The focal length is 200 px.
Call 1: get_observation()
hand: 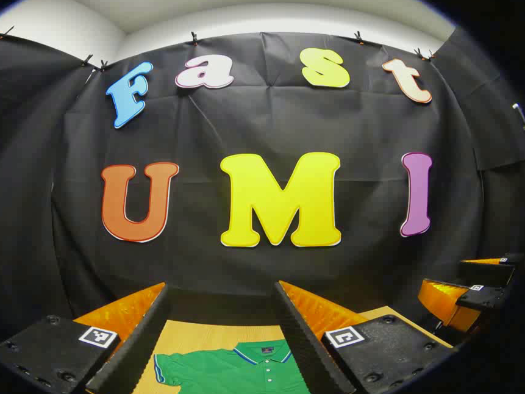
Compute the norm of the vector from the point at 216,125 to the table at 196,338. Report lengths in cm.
approximately 73.8 centimeters
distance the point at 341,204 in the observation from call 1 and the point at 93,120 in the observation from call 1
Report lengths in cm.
approximately 91.1 centimeters
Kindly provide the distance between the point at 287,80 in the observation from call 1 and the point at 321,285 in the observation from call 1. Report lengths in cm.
approximately 73.8 centimeters
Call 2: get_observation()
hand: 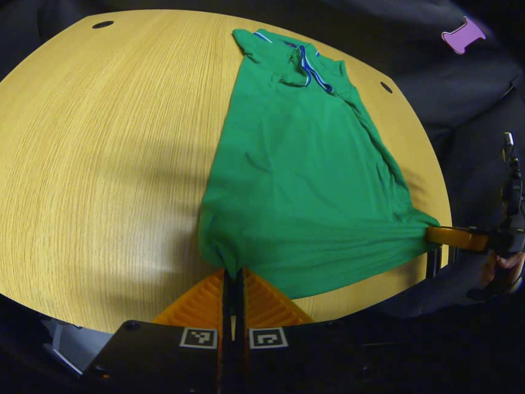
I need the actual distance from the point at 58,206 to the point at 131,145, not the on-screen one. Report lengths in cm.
approximately 10.2 centimeters
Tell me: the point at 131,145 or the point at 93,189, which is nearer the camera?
the point at 93,189
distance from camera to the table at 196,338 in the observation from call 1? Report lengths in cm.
approximately 40.5 centimeters
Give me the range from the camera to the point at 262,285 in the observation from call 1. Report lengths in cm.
approximately 50.5 centimeters
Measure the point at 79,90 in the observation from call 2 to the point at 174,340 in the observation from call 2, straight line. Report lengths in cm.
approximately 30.8 centimeters
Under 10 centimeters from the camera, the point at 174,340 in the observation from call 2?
yes
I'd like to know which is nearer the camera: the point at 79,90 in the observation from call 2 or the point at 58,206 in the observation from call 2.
the point at 58,206 in the observation from call 2
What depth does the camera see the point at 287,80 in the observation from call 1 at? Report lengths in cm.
approximately 54.8 centimeters
